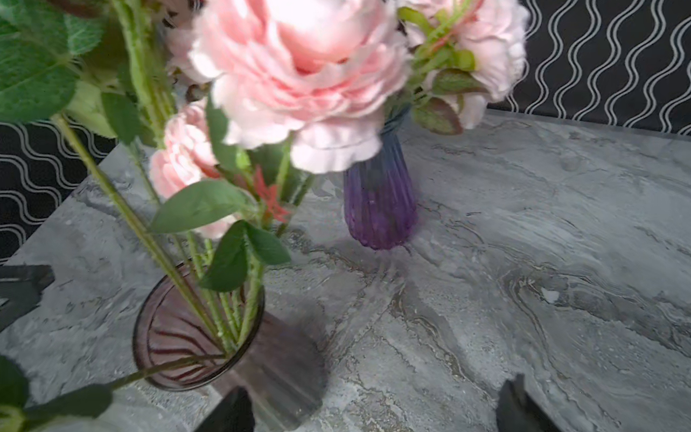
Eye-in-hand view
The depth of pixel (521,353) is 418 millimeters.
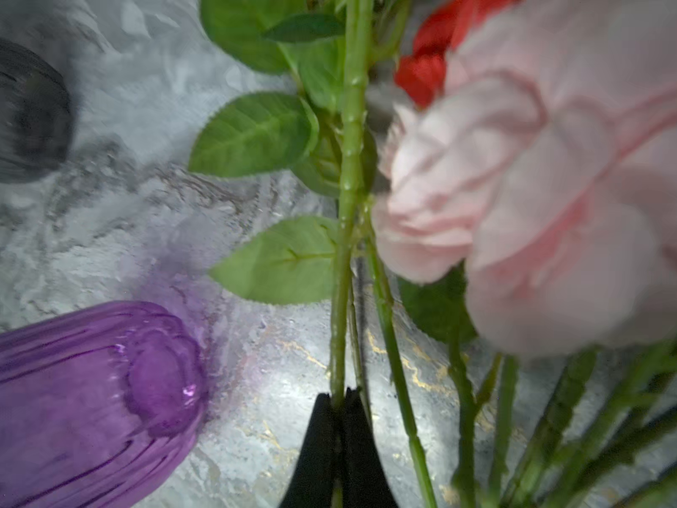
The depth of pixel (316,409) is 79 millimeters.
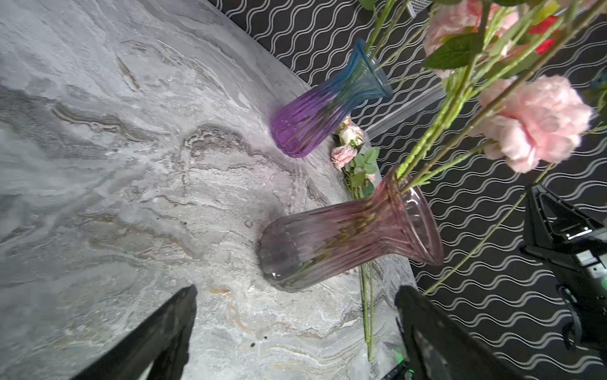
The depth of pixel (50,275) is 166 millimeters.
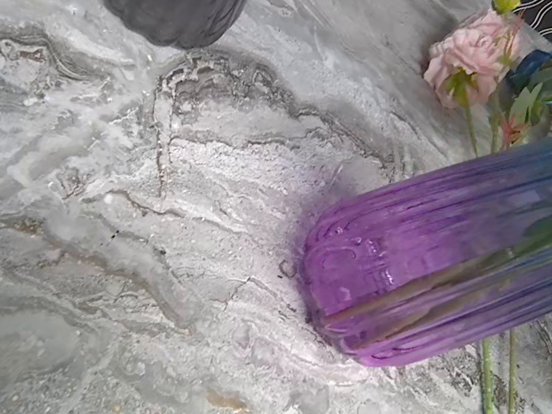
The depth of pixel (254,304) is 283 millimeters.
